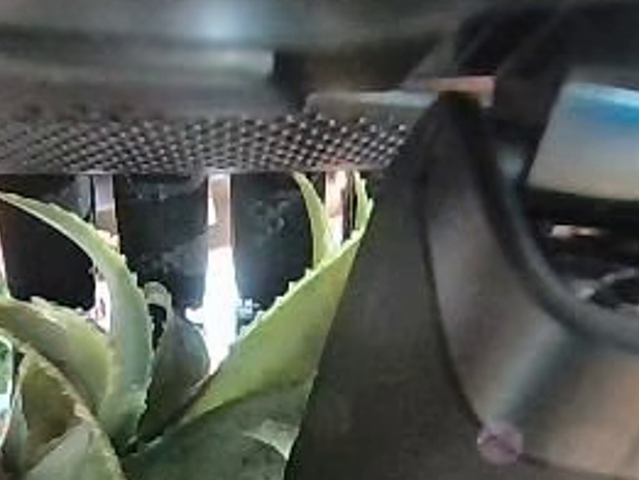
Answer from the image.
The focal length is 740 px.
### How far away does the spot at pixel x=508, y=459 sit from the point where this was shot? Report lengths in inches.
2.2 inches

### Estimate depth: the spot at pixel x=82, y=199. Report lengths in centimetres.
11.1 centimetres

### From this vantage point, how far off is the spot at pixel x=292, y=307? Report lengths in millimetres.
86 millimetres

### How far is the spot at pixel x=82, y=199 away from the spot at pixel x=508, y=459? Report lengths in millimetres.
78 millimetres

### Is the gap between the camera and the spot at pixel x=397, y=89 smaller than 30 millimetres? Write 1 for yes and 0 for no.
0

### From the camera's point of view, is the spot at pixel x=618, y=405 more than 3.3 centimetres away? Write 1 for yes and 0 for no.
1

